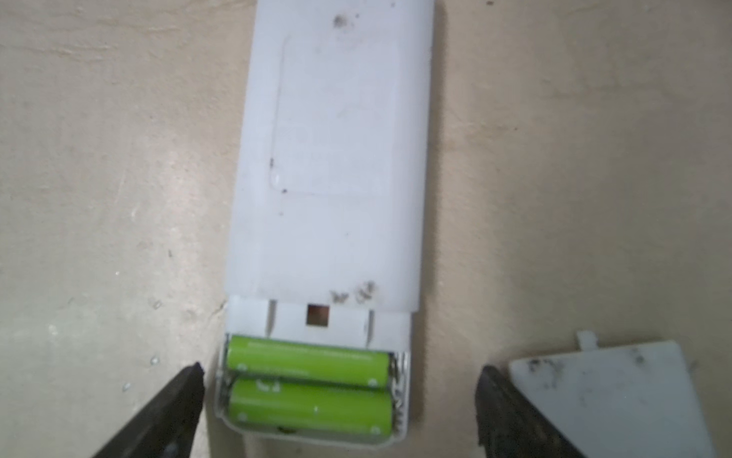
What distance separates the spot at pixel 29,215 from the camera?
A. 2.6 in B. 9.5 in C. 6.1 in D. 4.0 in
D. 4.0 in
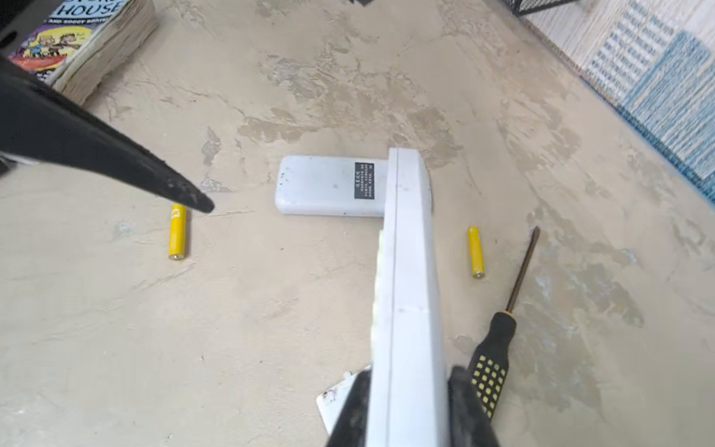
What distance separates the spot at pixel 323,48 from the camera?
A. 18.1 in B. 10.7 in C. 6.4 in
A. 18.1 in
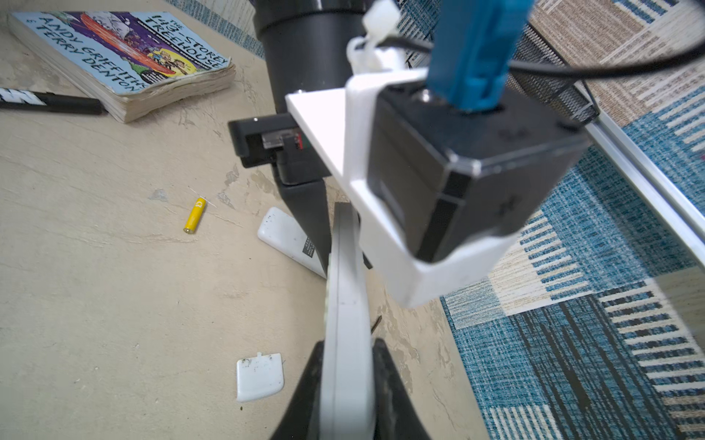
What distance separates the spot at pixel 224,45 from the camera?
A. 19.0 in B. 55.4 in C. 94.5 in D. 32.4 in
A. 19.0 in
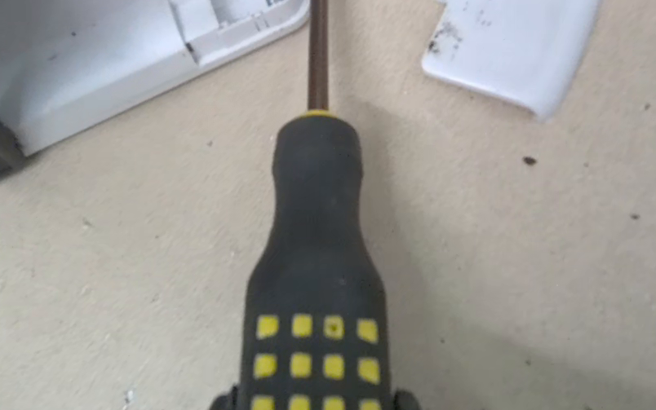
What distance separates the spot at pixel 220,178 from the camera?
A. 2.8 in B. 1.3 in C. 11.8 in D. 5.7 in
D. 5.7 in
